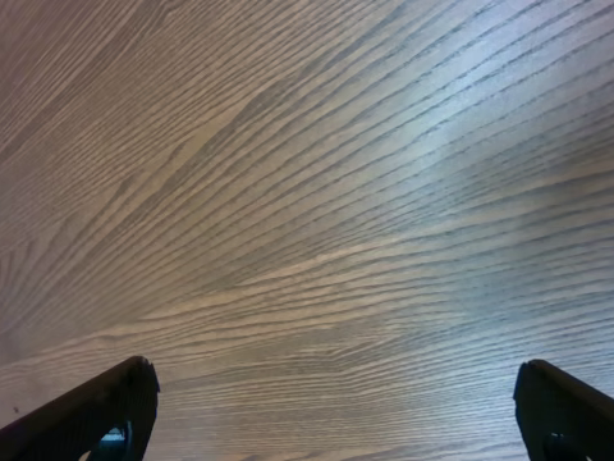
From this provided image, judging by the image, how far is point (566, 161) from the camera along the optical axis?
8.26 inches

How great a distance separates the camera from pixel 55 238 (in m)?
0.445

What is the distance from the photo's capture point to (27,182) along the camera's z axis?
440 mm

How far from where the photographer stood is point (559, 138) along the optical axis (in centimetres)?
20.8

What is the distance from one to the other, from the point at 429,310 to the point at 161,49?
0.268 m

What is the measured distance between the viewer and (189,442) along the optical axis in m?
0.444

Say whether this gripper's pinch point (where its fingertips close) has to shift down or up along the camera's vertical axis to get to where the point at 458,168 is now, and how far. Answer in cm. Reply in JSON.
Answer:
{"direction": "up", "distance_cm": 7.1}

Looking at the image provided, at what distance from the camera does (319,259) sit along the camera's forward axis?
301mm

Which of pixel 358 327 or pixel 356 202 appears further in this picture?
pixel 358 327

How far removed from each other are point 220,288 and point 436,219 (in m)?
0.193

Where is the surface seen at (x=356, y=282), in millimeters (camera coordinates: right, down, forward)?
(35, 37, 292)

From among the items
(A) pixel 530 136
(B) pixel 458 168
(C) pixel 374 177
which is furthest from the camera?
(C) pixel 374 177

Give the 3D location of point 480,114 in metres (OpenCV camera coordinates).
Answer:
(0.096, -0.064, 0.223)

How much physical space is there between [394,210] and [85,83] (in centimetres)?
28.3

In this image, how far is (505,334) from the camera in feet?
0.827

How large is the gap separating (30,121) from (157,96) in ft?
0.553

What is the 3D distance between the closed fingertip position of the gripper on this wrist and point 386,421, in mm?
254

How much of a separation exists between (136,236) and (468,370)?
0.300 metres

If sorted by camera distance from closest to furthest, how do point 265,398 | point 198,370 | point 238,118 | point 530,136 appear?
1. point 530,136
2. point 238,118
3. point 265,398
4. point 198,370

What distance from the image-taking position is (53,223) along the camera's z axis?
1.443 ft

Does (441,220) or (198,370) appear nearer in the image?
(441,220)

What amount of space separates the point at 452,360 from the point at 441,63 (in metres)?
0.189

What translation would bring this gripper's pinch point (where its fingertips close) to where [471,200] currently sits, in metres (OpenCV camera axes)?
(0.091, -0.052, 0.144)

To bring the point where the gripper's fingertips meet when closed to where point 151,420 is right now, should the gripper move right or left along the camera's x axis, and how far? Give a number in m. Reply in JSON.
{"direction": "left", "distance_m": 0.042}

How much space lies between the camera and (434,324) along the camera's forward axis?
0.897 feet

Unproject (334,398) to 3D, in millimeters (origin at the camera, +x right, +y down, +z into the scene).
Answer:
(23, 136, 333)

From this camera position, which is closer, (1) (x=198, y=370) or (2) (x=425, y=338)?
(2) (x=425, y=338)
